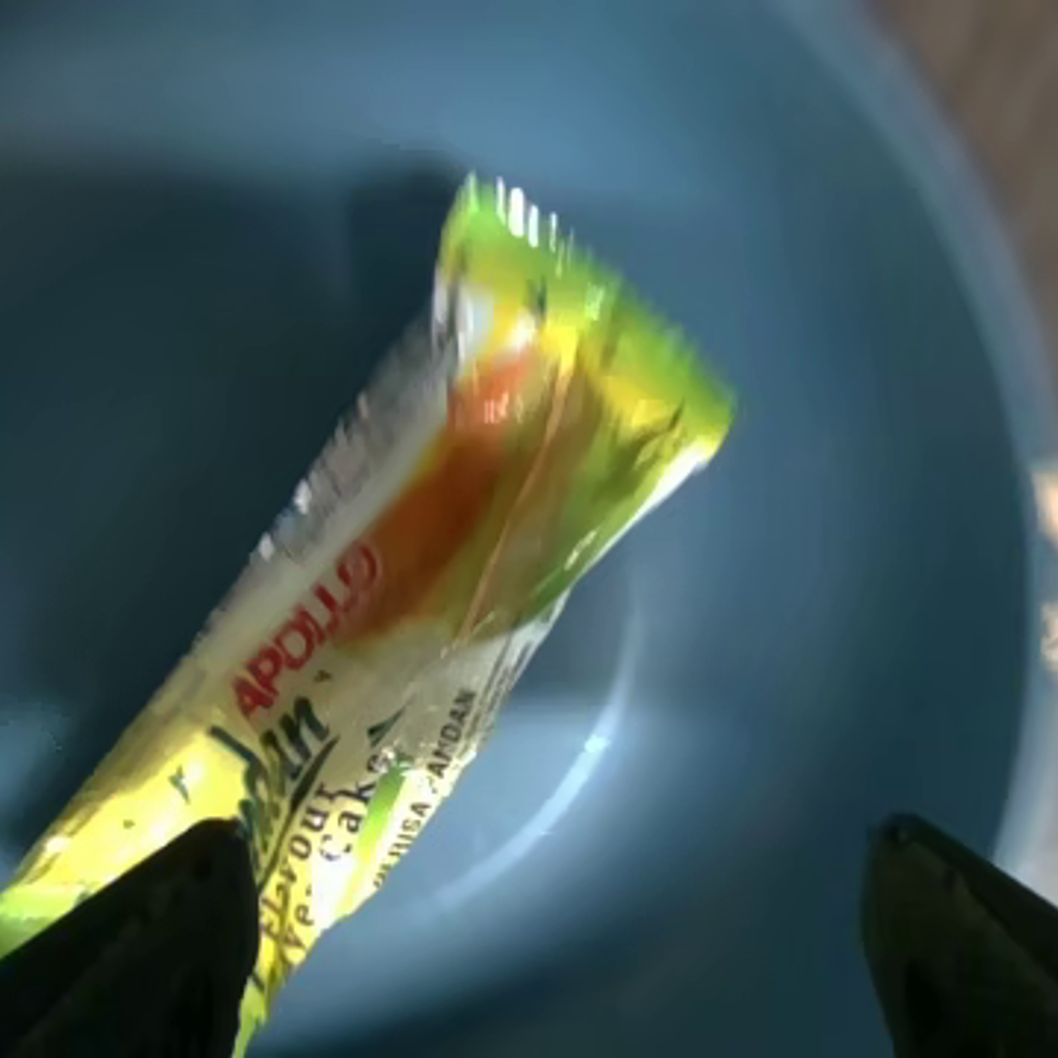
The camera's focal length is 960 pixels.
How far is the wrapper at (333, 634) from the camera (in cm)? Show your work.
Actual size ≈ 4.2 cm
Endpoints: (241, 573), (483, 734)
Apparent size = sqrt((483 - 241)^2 + (734 - 573)^2) = 291 px
Depth = focal length * actual size / apparent size = 960 * 4.2 / 291 = 13.9 cm
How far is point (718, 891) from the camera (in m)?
0.14
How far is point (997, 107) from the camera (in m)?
0.16
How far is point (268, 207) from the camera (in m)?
0.15
